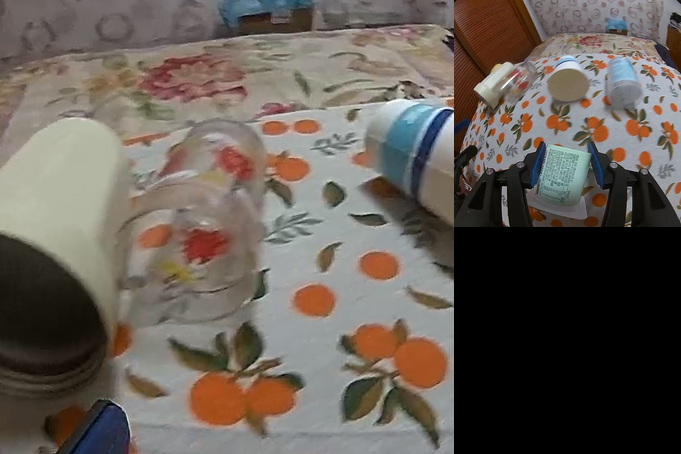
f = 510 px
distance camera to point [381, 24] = 205.0 centimetres
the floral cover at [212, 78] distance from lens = 119.2 centimetres
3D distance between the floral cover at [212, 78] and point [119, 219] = 102.1 centimetres
